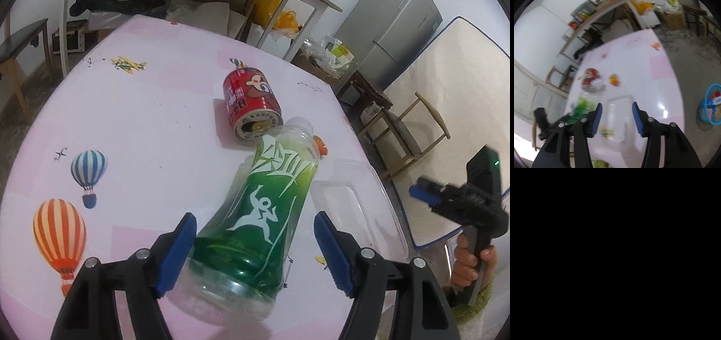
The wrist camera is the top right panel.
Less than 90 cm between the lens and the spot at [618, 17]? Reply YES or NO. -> NO
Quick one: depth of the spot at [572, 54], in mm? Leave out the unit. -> 1310
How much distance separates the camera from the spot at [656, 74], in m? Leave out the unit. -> 0.204
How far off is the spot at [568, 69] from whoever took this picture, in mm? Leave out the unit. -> 1214
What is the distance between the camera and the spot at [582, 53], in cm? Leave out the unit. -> 105.6
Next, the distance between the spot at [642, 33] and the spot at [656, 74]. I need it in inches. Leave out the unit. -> 10.6
